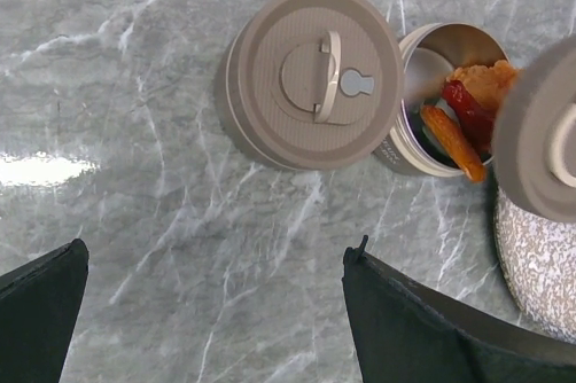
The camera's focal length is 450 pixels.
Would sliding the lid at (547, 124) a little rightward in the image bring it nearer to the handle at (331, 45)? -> no
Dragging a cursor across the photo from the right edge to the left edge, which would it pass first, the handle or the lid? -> the lid
